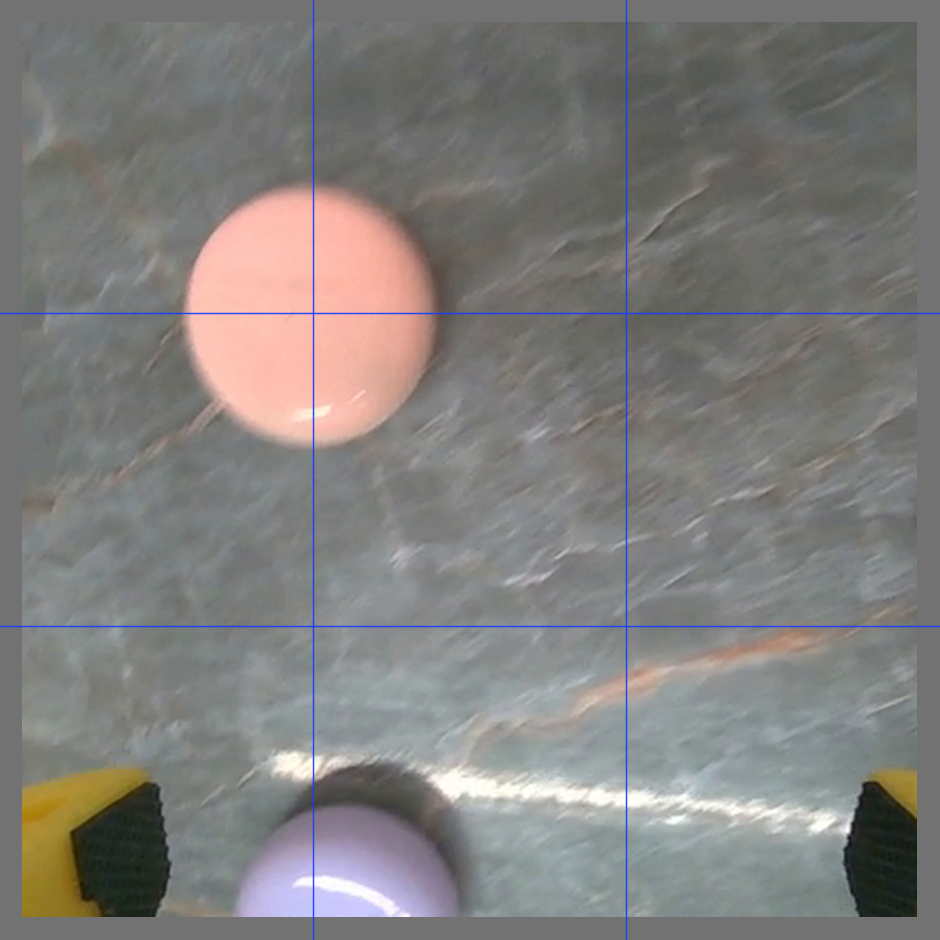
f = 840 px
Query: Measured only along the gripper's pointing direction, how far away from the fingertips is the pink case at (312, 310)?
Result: About 88 millimeters.
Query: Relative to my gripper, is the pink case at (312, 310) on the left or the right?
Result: Left.
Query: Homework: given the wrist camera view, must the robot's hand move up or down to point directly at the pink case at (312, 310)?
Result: Up.
